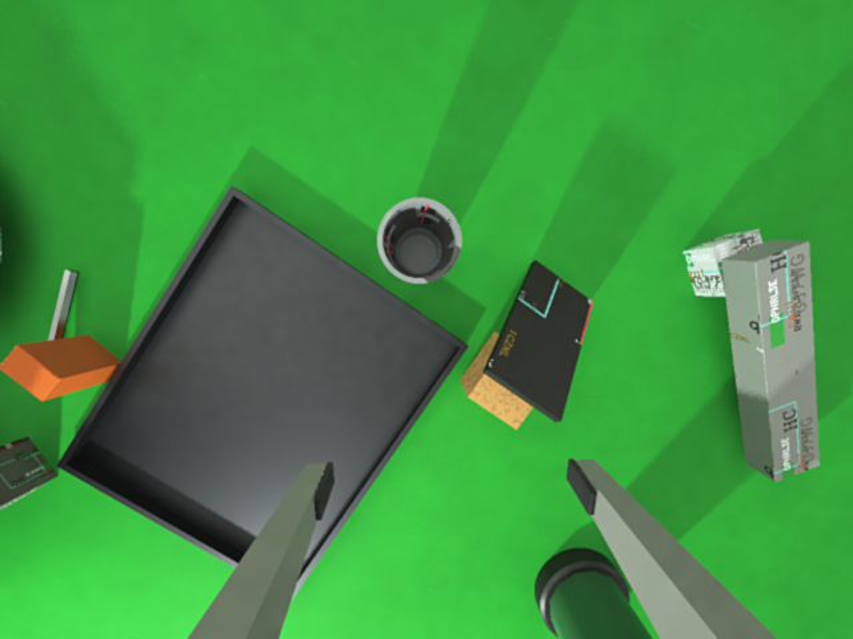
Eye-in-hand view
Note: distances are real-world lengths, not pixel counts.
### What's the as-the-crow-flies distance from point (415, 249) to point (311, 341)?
12.9 centimeters

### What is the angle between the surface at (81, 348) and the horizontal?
90 deg

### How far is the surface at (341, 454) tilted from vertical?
90 deg

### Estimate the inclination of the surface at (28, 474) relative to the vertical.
0 deg

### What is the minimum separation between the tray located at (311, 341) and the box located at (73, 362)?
0.6 centimeters

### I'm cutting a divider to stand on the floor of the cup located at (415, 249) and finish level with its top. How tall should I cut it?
7.9 centimeters

